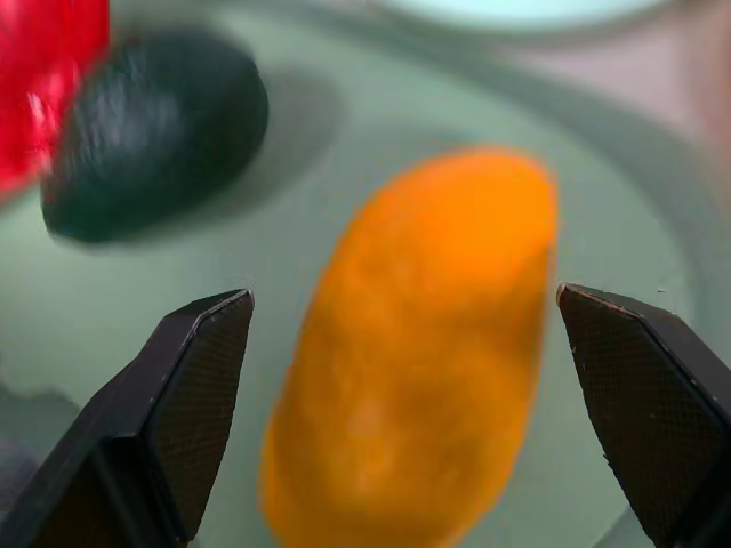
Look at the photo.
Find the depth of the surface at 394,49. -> Estimated at 18.5 cm.
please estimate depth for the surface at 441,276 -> The camera is 9.3 cm from the surface at 441,276.
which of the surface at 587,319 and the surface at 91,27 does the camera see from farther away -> The surface at 91,27 is the more distant one.
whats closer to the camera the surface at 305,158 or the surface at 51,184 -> I'd say the surface at 51,184.
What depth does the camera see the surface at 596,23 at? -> Depth: 17.1 cm.
